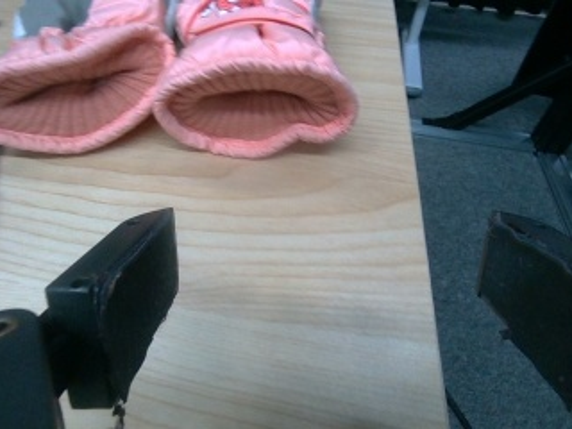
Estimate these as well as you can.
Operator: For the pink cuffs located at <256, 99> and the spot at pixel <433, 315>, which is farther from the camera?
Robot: My answer is the pink cuffs located at <256, 99>.
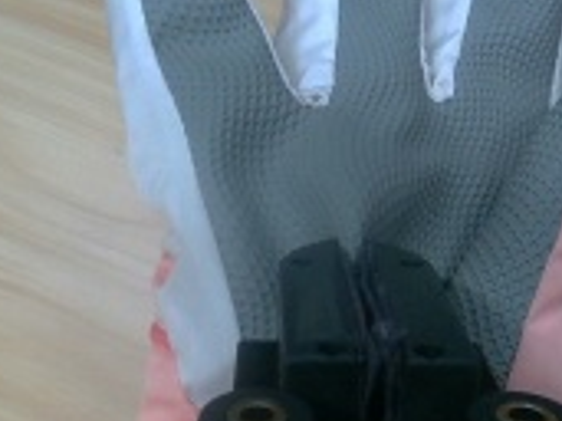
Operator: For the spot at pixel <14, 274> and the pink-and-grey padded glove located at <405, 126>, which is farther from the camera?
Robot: My answer is the spot at pixel <14, 274>.
